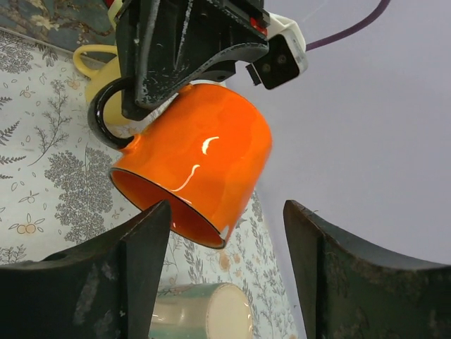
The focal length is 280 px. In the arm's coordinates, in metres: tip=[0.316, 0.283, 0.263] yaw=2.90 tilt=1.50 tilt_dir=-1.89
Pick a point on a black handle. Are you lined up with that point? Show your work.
Black handle: pixel (96, 123)
Where the gripper would land, going straight down: (220, 210)
Offset right in the image ≈ -0.066 m
Offset up in the image ≈ 0.035 m
Image right, in the arm's axes = (cos(yaw), sin(yaw)) = (cos(2.90), sin(2.90)) = (-0.971, 0.239)
Image up, in the arm's axes = (-sin(yaw), cos(yaw)) = (-0.239, -0.971)
Move = offset right × image right + offset up × image up = -0.066 × (-0.971, 0.239) + 0.035 × (-0.239, -0.971) = (0.056, -0.050) m
Goal = tip + move = (0.316, 0.283) + (0.056, -0.050) = (0.372, 0.233) m
Distance to move = √(0.056² + (-0.050)²) = 0.075 m
Lined up (within 0.02 m)? 0.075 ≥ 0.02, so no
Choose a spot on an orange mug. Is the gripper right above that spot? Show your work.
Orange mug: pixel (199, 158)
Where the gripper would land, going straight down: (220, 210)
Offset right in the image ≈ -0.019 m
Offset up in the image ≈ 0.024 m
Image right, in the arm's axes = (cos(yaw), sin(yaw)) = (cos(2.90), sin(2.90)) = (-0.971, 0.239)
Image up, in the arm's axes = (-sin(yaw), cos(yaw)) = (-0.239, -0.971)
Move = offset right × image right + offset up × image up = -0.019 × (-0.971, 0.239) + 0.024 × (-0.239, -0.971) = (0.013, -0.028) m
Goal = tip + move = (0.316, 0.283) + (0.013, -0.028) = (0.329, 0.255) m
Distance to move = √(0.013² + (-0.028)²) = 0.031 m
Lined up (within 0.02 m)? 0.031 ≥ 0.02, so no
